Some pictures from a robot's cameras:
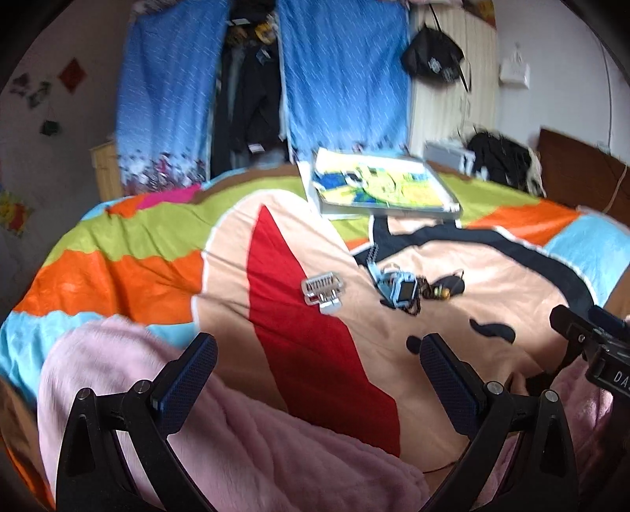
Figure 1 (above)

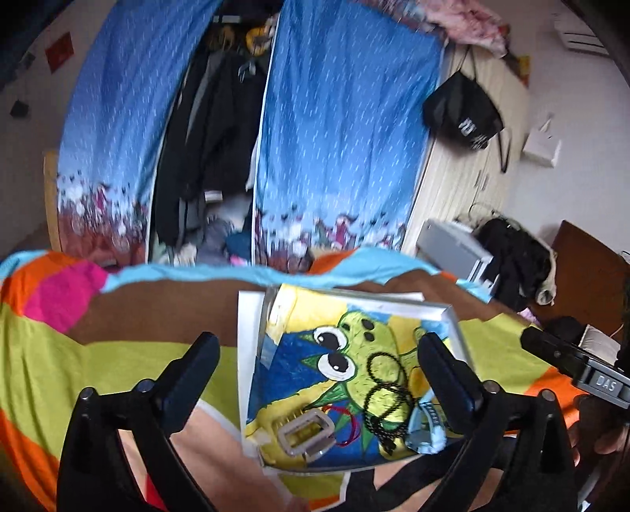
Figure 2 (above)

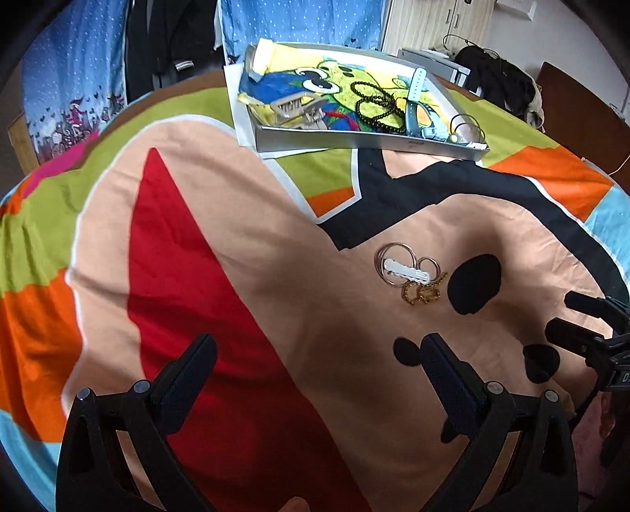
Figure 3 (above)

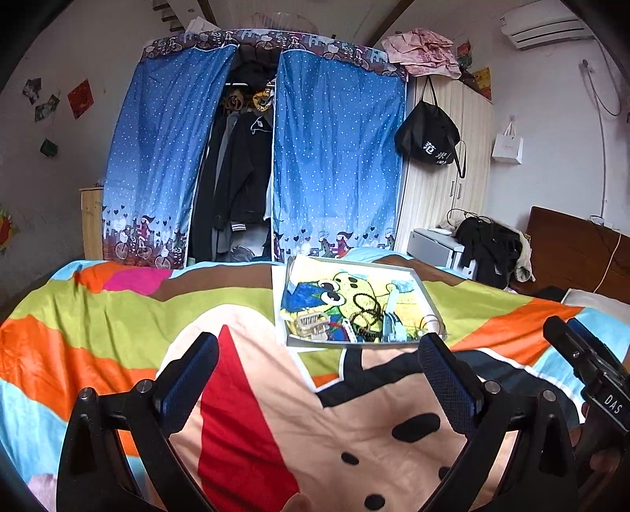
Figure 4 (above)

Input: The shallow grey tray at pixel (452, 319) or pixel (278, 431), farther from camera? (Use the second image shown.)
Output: shallow grey tray at pixel (452, 319)
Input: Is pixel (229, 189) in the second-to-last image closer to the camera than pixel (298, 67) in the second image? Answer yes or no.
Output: yes
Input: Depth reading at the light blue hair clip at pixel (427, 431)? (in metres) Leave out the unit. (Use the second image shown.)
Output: 0.228
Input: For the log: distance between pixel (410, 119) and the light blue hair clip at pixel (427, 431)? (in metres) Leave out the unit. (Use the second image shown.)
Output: 0.970
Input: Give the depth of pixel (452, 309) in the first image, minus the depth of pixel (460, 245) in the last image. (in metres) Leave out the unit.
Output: -0.616
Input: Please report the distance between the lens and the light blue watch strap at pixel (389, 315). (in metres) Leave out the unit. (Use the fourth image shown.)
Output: 0.458
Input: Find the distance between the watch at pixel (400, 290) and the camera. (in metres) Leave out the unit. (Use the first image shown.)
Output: 0.341
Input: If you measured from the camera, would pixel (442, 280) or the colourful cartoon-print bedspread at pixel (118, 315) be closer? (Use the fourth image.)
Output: colourful cartoon-print bedspread at pixel (118, 315)
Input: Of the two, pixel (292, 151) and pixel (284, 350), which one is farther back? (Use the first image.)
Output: pixel (292, 151)
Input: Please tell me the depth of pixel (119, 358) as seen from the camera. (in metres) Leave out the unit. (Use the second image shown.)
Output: 0.223
